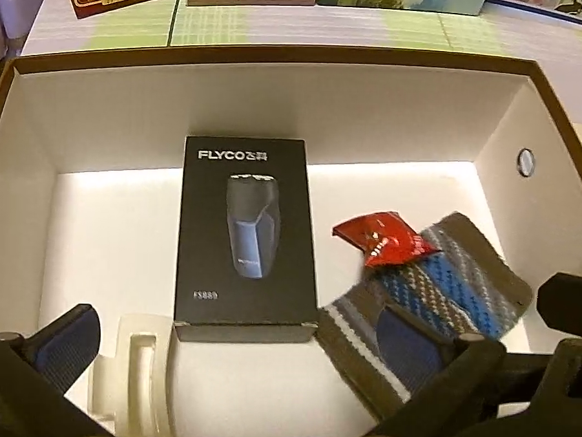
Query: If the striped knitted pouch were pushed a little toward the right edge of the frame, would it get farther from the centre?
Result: yes
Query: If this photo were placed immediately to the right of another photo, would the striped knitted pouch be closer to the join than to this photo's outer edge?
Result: no
